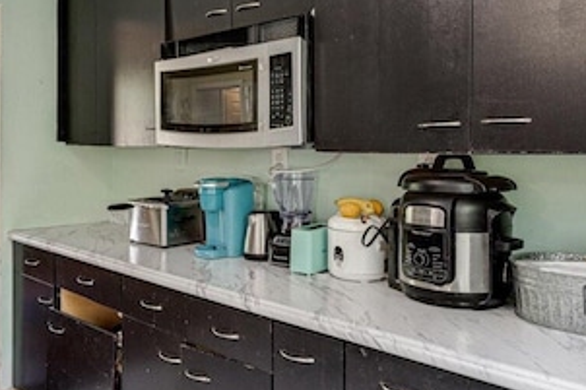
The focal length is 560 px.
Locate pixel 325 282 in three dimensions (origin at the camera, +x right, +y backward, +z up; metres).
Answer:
(0.09, -1.84, -0.28)

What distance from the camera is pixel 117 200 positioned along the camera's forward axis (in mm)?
3161

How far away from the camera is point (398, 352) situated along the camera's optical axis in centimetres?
136

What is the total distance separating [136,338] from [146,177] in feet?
3.75

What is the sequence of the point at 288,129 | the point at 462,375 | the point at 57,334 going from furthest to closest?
the point at 57,334
the point at 288,129
the point at 462,375

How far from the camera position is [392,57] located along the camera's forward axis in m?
1.63

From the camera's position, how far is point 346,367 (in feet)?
4.82

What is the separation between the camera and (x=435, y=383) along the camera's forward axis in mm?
1333

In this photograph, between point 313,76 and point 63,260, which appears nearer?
point 313,76

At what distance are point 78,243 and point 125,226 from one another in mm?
549

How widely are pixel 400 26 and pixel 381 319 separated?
0.80m

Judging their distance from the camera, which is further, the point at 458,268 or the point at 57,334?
the point at 57,334

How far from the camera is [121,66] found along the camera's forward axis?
249 centimetres

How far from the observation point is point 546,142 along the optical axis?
141 cm

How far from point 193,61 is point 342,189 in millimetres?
759

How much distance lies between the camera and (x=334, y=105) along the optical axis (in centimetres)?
178

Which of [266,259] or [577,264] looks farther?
[266,259]

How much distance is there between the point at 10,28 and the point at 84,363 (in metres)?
1.74

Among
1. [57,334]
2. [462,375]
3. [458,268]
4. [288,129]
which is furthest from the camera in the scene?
[57,334]

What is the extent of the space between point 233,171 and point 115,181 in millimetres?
961

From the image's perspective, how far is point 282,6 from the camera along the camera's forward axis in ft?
6.12

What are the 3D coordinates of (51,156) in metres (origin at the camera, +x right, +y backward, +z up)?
(-1.35, -2.90, 0.22)

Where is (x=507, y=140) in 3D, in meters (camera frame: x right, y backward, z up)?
(0.51, -1.46, 0.14)
